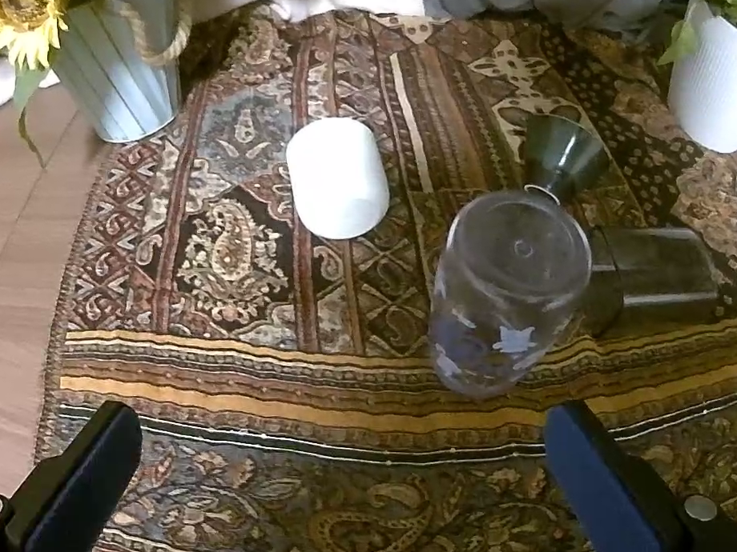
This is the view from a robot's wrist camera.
### If a strip of tape covers one side edge of the picture far enough to hide the white cup but not the sunflower vase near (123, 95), which edge is it on: left or right?
right

### If the robot turned its wrist camera as little as possible so that the sunflower vase ended up dead centre, would it turn left or right?
left

